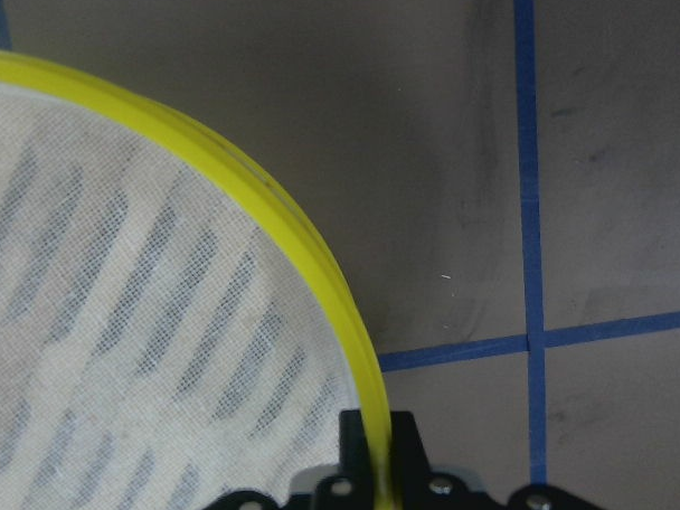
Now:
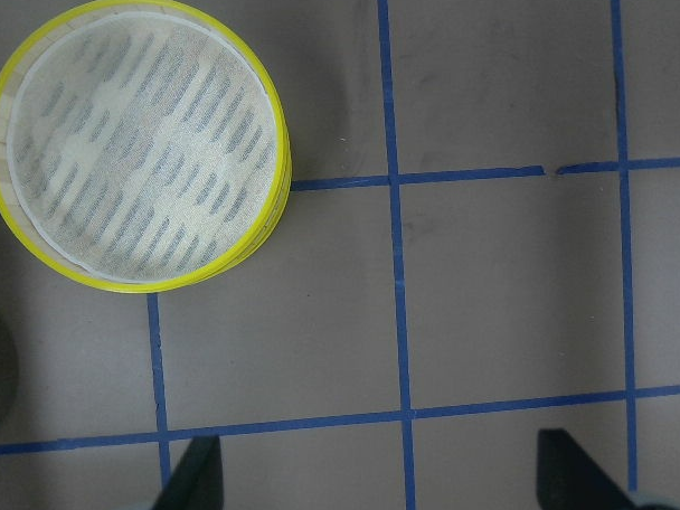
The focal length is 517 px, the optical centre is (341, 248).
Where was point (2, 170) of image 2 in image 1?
out of view
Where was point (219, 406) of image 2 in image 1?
out of view
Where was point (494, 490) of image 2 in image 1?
out of view
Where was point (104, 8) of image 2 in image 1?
out of view
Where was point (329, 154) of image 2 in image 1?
[420, 306]
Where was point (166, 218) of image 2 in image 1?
out of view
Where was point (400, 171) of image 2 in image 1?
[548, 325]
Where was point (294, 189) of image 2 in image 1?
hidden
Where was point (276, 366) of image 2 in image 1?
out of view
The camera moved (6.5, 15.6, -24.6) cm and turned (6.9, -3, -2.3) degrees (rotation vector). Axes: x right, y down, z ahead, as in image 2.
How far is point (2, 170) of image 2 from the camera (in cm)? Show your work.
In image 1: out of view, so can't triangulate
Depth ≈ 38.4 cm
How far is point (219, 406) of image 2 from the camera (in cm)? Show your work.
In image 1: out of view, so can't triangulate
Depth ≈ 51.3 cm
